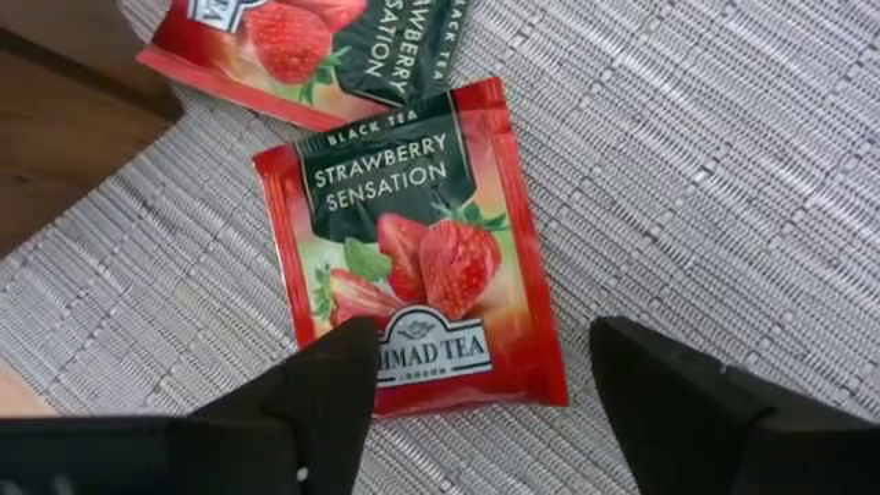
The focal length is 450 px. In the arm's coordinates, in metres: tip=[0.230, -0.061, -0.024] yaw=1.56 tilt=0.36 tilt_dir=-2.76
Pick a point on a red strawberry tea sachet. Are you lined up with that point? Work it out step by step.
Red strawberry tea sachet: pixel (417, 255)
Where the gripper would land: (485, 326)
Gap right in the image ≈ -0.017 m
Gap up in the image ≈ 0.018 m
Image right, in the arm's axes = (cos(yaw), sin(yaw)) = (cos(1.56), sin(1.56)) = (0.011, 1.000)
Image up, in the arm's axes = (-sin(yaw), cos(yaw)) = (-1.000, 0.011)
Move = gap right × image right + gap up × image up = -0.017 × (0.011, 1.000) + 0.018 × (-1.000, 0.011) = (-0.018, -0.017) m
Target = tip + move = (0.230, -0.061) + (-0.018, -0.017) = (0.212, -0.078) m
Length of the move = √((-0.018)² + (-0.017)²) = 0.025 m
Lined up (within 0.02 m)? 0.025 ≥ 0.02, so no
